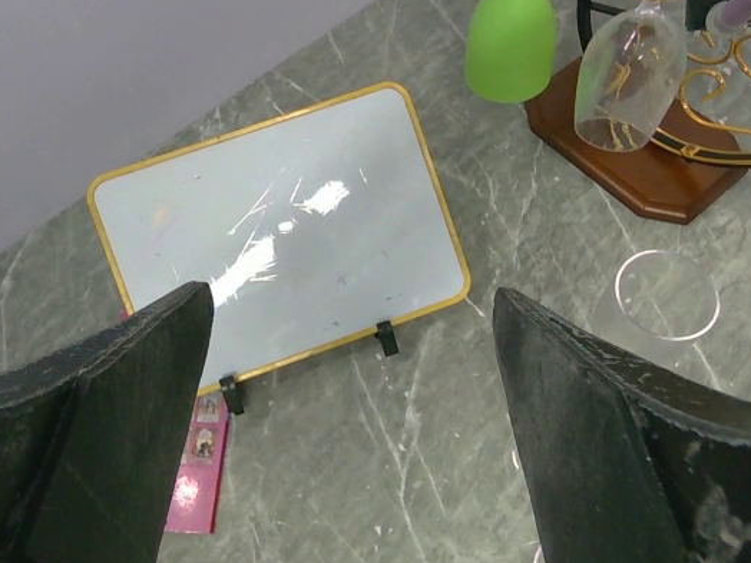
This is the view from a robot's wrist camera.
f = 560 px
Choose false or true: in the wrist camera view, the gripper is to the right of the pink booklet.
A) false
B) true
B
If the camera pans left, will the pink booklet drift toward the middle of the frame?
A) yes
B) no
A
